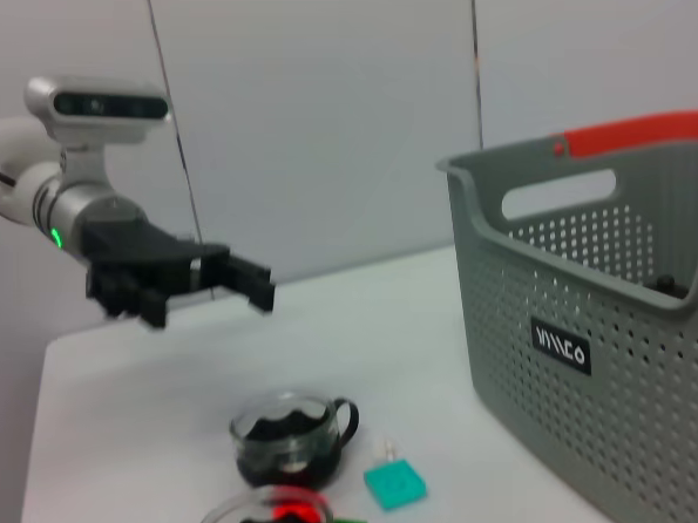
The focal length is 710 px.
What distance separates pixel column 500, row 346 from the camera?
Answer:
0.507 m
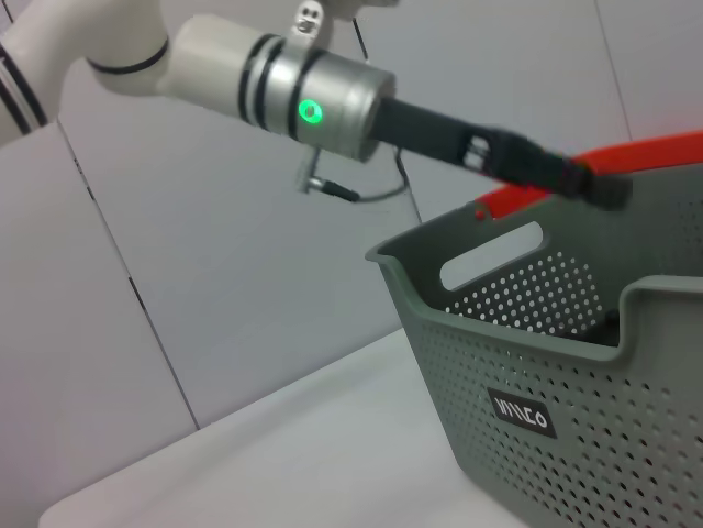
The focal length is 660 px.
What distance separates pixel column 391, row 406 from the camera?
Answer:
0.707 m
